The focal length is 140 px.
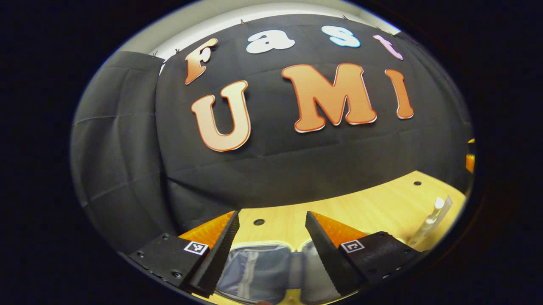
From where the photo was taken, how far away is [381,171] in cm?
53.3

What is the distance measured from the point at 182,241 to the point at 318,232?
11.1cm

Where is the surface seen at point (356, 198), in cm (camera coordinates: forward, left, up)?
(56.3, -43.3, -25.2)

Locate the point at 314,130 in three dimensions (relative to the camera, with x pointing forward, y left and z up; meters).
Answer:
(0.521, -0.173, 0.114)

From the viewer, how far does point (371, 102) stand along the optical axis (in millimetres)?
439

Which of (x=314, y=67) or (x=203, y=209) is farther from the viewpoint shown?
(x=203, y=209)

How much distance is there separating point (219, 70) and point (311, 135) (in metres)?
0.552

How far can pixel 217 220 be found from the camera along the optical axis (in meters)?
0.116

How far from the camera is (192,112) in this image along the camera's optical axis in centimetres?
58.0

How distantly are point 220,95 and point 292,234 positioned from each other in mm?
742

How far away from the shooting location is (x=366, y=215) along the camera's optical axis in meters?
0.414

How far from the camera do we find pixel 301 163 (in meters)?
0.583

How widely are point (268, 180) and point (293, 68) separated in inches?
23.01

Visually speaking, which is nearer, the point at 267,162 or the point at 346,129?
the point at 346,129

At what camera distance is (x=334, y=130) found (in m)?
0.510

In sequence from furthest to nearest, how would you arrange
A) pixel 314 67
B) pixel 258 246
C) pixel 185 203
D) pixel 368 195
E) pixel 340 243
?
pixel 185 203 > pixel 368 195 > pixel 314 67 > pixel 258 246 > pixel 340 243

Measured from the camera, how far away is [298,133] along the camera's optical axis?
1.770 ft

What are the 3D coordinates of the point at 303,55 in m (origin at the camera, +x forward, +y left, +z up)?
(0.415, -0.139, 0.482)

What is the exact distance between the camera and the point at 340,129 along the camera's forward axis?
0.505 m

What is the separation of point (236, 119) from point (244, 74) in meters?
0.235

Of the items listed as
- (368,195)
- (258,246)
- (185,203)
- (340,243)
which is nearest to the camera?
(340,243)

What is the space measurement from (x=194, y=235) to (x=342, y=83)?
64.9 cm

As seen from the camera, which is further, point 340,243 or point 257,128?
point 257,128
